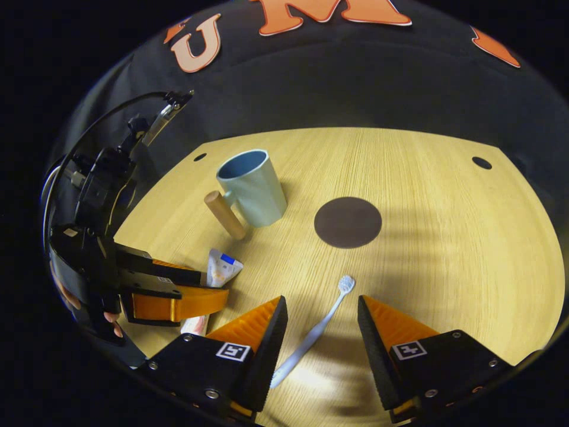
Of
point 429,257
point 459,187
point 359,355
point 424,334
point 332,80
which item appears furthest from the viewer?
point 332,80

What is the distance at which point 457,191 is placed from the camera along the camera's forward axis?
218 millimetres

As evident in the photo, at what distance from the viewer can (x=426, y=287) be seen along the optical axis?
0.484ft

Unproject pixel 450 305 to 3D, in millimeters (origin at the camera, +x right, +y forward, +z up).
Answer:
(172, 121, -114)

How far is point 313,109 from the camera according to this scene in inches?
18.16

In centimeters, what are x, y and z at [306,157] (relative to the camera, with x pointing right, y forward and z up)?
(4.3, 39.2, 13.7)

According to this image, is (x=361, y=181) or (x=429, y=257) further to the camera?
(x=361, y=181)

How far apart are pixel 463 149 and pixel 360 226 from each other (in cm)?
40.9

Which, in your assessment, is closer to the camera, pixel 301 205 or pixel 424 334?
pixel 424 334

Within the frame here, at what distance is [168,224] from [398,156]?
514 mm

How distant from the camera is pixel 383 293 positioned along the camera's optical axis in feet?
0.534

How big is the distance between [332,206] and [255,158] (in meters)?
0.136

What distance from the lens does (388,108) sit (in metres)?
0.359

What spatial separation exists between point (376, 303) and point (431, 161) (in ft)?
1.147

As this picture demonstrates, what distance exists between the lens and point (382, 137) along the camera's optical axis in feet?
1.276

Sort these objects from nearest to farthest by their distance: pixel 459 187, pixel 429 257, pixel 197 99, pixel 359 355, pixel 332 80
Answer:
pixel 359 355
pixel 429 257
pixel 459 187
pixel 332 80
pixel 197 99

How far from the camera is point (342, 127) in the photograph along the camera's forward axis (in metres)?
0.479

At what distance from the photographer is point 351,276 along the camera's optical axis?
0.188m

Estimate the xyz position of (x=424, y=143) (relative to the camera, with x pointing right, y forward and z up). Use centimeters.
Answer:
(32.7, 33.7, 20.1)

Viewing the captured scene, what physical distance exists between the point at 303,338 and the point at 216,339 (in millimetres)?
114

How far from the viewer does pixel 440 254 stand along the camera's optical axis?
0.166 meters

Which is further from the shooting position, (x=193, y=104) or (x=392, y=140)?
(x=193, y=104)

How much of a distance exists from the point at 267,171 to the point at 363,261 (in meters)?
0.169
